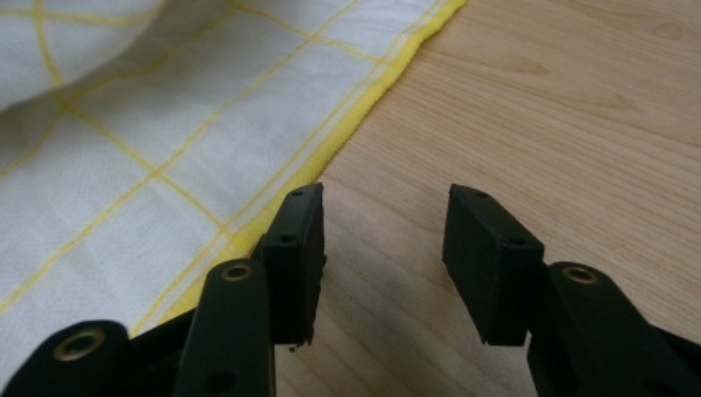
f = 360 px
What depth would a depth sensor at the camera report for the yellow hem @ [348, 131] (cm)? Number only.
13.9

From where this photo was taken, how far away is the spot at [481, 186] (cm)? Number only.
12.8

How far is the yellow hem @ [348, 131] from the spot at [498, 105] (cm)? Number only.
6.3

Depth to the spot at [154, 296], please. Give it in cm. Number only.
10.9

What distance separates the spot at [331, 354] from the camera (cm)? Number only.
10.1

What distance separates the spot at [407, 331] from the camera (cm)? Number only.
10.3

